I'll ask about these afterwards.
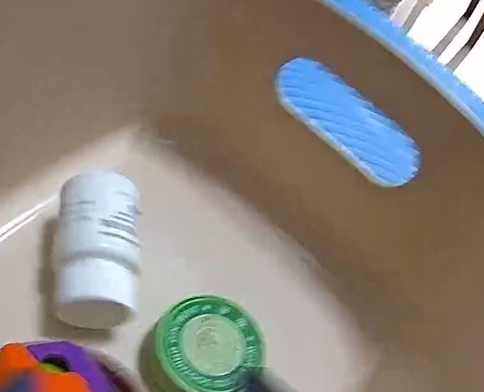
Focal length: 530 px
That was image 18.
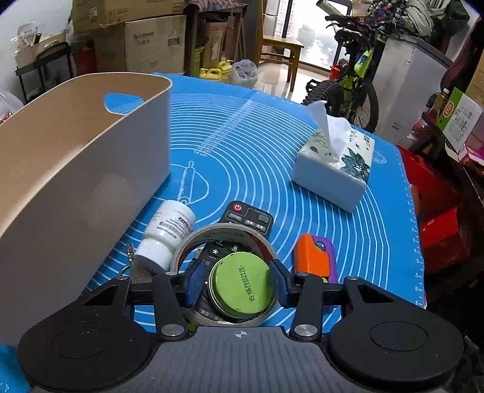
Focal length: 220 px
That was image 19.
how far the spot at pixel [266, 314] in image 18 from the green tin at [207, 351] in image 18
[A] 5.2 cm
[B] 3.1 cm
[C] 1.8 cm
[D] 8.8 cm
[A] 5.2 cm
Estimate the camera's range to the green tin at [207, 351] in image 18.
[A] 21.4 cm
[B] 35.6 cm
[A] 21.4 cm
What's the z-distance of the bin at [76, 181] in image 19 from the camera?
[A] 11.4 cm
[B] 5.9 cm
[A] 11.4 cm
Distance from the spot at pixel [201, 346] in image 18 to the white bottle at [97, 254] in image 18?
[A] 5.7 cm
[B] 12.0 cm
[A] 5.7 cm
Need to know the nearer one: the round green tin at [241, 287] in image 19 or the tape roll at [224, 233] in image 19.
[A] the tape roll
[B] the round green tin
[B] the round green tin
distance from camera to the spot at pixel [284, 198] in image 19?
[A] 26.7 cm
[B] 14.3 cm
[A] 26.7 cm
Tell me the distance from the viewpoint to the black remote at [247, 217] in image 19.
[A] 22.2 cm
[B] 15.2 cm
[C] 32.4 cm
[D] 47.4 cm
[A] 22.2 cm
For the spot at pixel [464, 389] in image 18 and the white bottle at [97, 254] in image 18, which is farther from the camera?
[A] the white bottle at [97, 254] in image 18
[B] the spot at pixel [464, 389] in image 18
[A] the white bottle at [97, 254] in image 18
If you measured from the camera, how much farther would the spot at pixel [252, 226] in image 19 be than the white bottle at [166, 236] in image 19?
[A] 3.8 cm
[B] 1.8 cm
[A] 3.8 cm
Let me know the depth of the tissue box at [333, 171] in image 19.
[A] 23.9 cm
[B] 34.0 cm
[A] 23.9 cm
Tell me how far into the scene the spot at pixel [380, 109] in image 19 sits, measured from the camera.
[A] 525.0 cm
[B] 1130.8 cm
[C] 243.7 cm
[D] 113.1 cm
[D] 113.1 cm
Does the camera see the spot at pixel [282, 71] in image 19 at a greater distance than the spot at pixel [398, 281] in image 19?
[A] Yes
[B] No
[A] Yes
